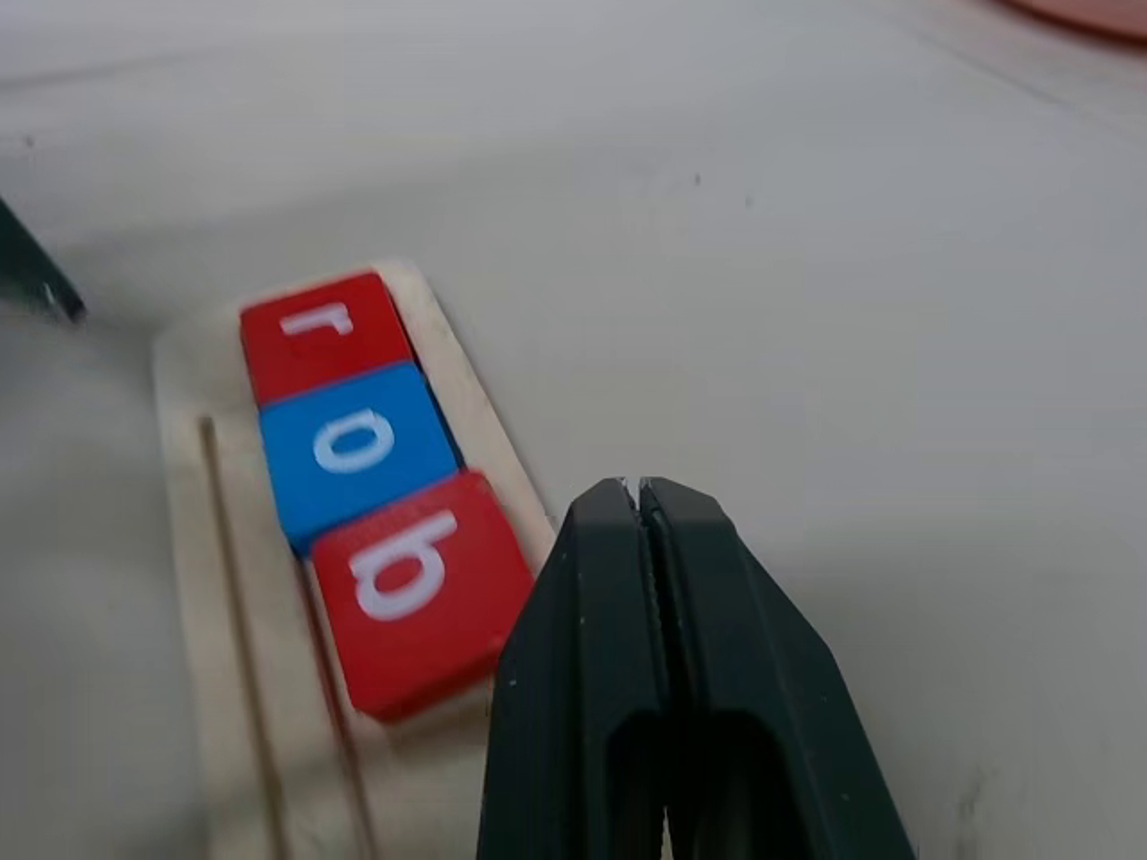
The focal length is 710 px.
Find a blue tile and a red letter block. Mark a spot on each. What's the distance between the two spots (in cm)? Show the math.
Blue tile: pixel (361, 443), depth ≈ 13.2 cm
Red letter block: pixel (423, 581), depth ≈ 11.3 cm
Gap in the image plane ≈ 2.7 cm
Depth gap = 13.2 - 11.3 = 1.9 cm
Total distance = sqrt(gap in the image plane^2 + depth gap^2) = sqrt(2.7^2 + 1.9^2) = 3.3 cm
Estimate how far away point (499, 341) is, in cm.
16.1
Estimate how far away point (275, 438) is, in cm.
13.3
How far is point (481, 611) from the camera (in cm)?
10.9
